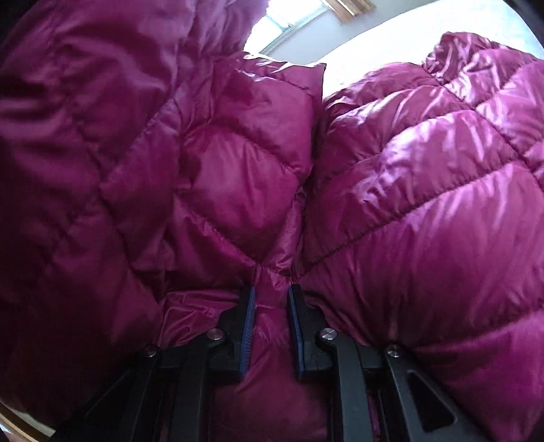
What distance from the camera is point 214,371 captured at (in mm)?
60

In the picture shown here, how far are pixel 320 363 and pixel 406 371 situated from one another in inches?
1.29

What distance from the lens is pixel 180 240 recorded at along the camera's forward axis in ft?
0.270

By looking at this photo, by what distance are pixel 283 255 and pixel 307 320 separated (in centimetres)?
3.4

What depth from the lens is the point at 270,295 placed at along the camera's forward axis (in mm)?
98

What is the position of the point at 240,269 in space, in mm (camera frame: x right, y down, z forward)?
(-14, 21, 95)

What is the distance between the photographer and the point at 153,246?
77 millimetres

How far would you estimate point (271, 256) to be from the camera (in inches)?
4.05

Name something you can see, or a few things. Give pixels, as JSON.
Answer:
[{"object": "jacket", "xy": [411, 210]}]

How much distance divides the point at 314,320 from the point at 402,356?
39 mm

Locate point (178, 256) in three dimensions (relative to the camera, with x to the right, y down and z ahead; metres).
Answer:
(-0.038, 0.014, 0.083)

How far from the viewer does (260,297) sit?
0.098 meters

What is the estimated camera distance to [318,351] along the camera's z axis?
0.068 m

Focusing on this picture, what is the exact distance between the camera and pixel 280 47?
5.018 ft

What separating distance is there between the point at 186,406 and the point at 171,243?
61 millimetres
